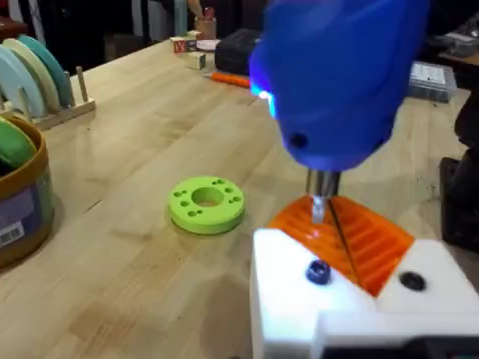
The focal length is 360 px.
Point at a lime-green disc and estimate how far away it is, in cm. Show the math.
Position in the image: (207, 197)
Opposite edges: (169, 205), (243, 205)
Span in the image = 243 - 169 = 74 px
Actual span ≈ 8.4 cm
Depth = focal length × actual span / span in the image = 360 × 8.4 / 74 = 40.9 cm
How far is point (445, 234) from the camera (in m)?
0.420
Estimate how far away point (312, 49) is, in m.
0.096
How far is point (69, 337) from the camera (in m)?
0.293
